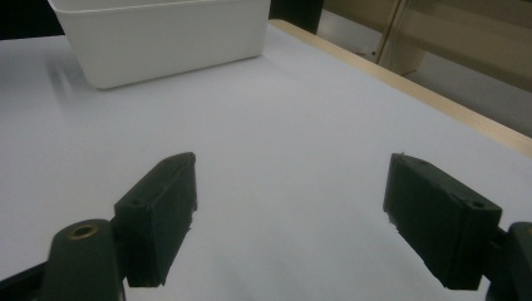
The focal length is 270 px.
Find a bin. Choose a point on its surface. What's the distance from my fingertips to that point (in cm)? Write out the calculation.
Where the fingertips would meet: at (286, 171), depth ~ 11.2 cm
Bin: at (163, 38), depth ~ 34.0 cm
Forward = object depth - fingertip depth = 34.0 - 11.2 = 22.8 cm
Right of the fingertips ~ -13.6 cm
Down from the fingertips ~ -15.0 cm
Total distance = sqrt(forward**2 + right**2 + down**2) = sqrt(22.8**2 + (-13.6)**2 + (-15.0)**2) = 30.5 cm
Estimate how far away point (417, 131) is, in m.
0.332
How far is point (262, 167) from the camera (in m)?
0.266
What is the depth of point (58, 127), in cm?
28.3
